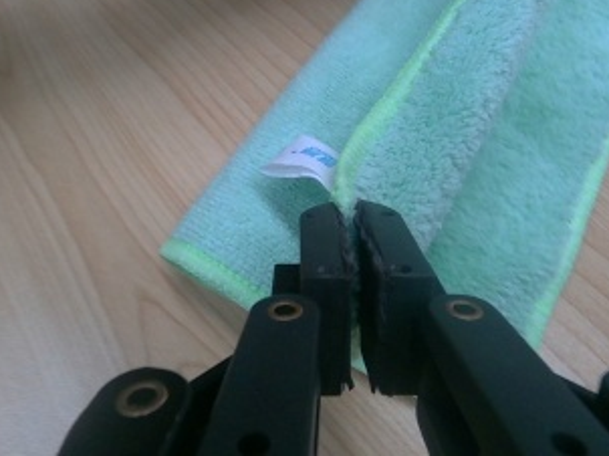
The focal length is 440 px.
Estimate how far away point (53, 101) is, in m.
0.20
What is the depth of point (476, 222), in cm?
15.1
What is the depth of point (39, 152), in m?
0.19
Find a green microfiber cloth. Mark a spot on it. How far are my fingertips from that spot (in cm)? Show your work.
Where the fingertips would meet: at (342, 247), depth ≈ 11.2 cm
Green microfiber cloth: at (466, 87), depth ≈ 16.5 cm
Ahead = object depth - fingertip depth = 16.5 - 11.2 = 5.3 cm
Right of the fingertips ≈ 5.1 cm
Down from the fingertips ≈ -5.6 cm
Distance = √(ahead² + right² + down²) = √(5.3² + 5.1² + (-5.6)²) = 9.2 cm
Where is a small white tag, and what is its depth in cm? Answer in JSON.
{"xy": [307, 158], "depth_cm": 16.1}
